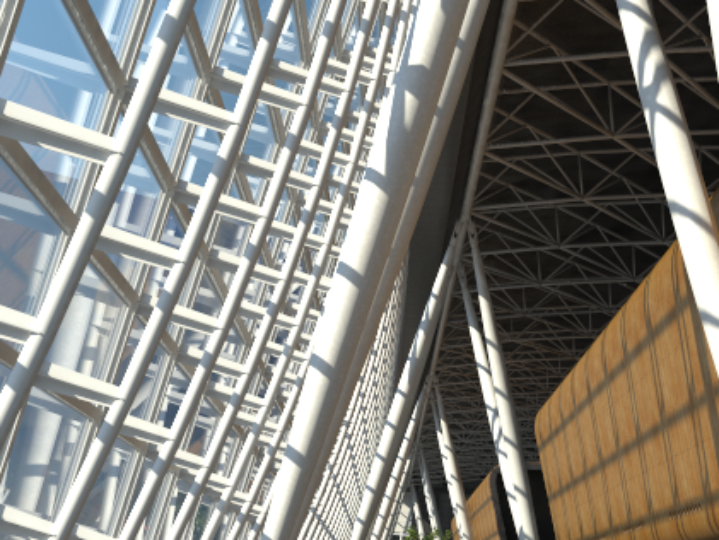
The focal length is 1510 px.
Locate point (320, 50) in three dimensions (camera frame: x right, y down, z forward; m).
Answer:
(-0.35, -1.99, 14.78)

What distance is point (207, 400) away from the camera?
807 inches

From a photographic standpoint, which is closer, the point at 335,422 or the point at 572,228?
the point at 335,422

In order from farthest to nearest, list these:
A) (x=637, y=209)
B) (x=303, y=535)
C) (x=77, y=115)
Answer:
(x=637, y=209) > (x=303, y=535) > (x=77, y=115)

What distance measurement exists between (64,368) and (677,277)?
15640mm

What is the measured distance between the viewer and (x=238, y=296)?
46.9ft

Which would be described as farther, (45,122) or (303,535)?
(303,535)

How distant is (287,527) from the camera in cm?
1839

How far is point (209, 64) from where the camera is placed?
14565 mm

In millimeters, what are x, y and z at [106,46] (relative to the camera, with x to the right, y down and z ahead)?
(-1745, -1500, 11148)

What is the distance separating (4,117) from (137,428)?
18.0ft

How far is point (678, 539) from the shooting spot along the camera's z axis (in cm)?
2856

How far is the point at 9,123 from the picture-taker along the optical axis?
9057 mm

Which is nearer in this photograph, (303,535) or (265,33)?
(265,33)

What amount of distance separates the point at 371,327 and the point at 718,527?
8057 millimetres

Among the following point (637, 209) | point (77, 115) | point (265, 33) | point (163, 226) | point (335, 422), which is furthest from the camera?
point (637, 209)

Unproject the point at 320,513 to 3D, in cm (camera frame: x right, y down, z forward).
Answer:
(-102, 609, 3788)

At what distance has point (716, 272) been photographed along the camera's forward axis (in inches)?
832

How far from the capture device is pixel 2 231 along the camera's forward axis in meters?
10.2

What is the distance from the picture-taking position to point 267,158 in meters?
19.8

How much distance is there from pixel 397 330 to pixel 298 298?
83.2 ft

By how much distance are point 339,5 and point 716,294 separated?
27.7ft

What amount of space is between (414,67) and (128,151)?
9.64 metres
